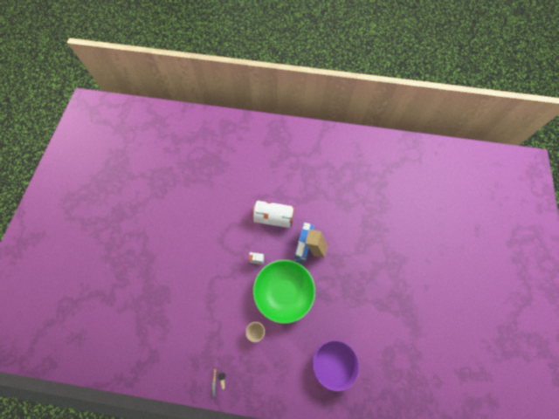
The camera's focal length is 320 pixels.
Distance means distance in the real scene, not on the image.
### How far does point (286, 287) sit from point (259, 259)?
11.7 cm

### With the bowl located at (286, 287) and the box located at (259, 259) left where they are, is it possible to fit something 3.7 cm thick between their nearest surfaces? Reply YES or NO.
NO

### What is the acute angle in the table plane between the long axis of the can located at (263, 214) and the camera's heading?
81°

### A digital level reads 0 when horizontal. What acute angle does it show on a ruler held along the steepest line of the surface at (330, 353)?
0°

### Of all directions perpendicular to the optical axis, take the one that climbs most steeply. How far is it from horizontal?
21°

